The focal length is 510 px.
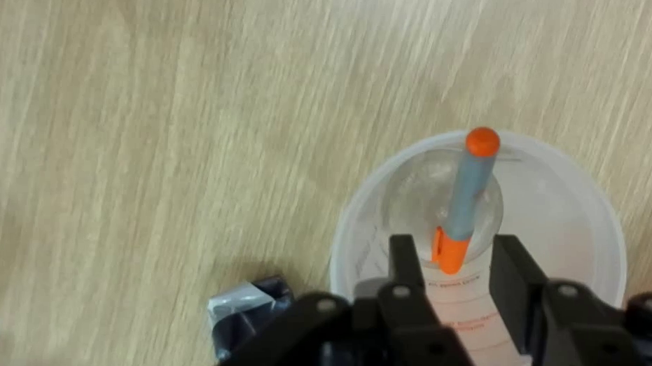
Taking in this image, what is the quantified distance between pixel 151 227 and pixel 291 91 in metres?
0.10

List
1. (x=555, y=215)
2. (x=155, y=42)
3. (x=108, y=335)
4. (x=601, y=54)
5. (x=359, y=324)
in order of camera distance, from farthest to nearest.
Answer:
1. (x=108, y=335)
2. (x=155, y=42)
3. (x=601, y=54)
4. (x=555, y=215)
5. (x=359, y=324)

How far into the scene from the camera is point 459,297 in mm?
232

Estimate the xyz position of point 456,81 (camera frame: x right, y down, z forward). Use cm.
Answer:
(6.5, -5.0, 25.5)

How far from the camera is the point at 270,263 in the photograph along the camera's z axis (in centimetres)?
27.5

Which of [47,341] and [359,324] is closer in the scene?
[359,324]

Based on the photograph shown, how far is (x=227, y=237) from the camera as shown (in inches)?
10.86

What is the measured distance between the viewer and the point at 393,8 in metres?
0.25

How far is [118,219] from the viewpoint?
11.10 inches

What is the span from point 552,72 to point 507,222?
3.03 inches

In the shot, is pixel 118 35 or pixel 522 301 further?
pixel 118 35

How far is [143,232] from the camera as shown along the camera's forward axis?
0.28 metres

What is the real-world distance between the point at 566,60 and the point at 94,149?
24.4cm

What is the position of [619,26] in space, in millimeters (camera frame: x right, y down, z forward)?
(142, -75, 244)

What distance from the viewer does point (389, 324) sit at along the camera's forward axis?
10.9 centimetres

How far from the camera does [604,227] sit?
16.3cm

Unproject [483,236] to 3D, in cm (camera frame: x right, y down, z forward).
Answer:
(8.1, 2.8, 25.9)

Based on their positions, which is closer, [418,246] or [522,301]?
[522,301]

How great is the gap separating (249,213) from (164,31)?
100 millimetres

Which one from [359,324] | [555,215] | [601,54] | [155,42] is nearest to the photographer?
[359,324]

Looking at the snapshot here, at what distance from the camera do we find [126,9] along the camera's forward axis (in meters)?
0.27

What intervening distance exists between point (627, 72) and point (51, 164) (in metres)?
0.30

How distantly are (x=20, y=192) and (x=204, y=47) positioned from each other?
0.13m
